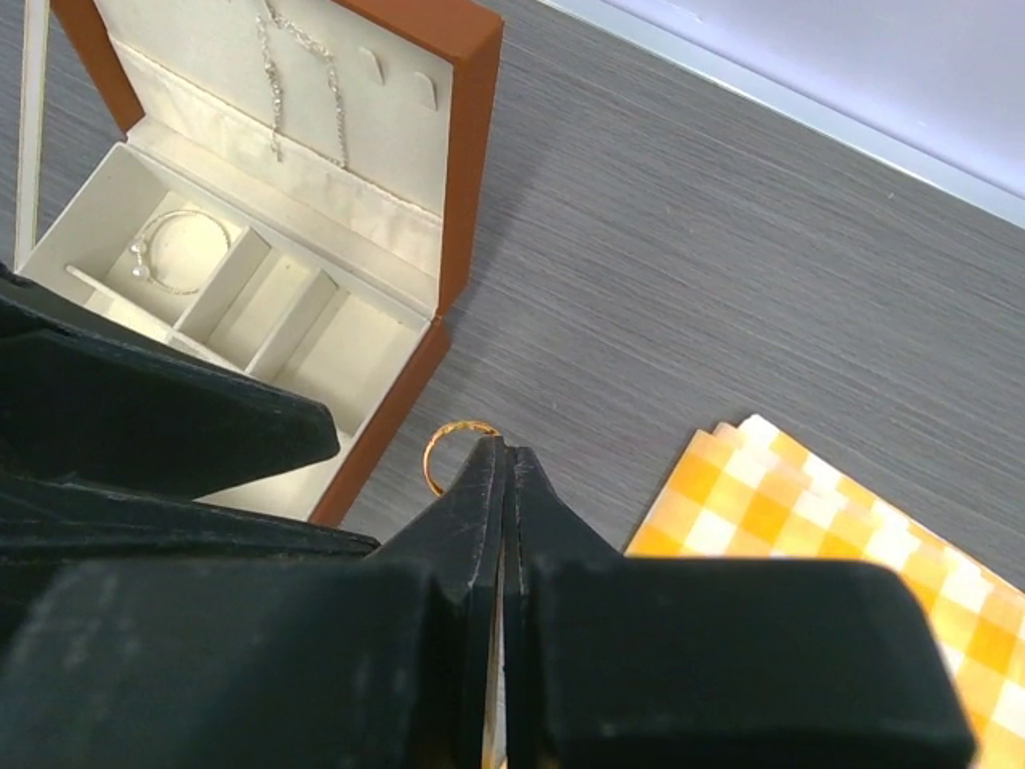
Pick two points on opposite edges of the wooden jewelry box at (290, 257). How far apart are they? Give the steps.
Real size ≈ 25.6 cm
Edges: (16, 246), (468, 265)
Size in the image = √((468 - 16)² + (265 - 246)²) = 452 px
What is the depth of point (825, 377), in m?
0.413
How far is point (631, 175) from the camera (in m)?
0.437
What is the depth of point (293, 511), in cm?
38.8
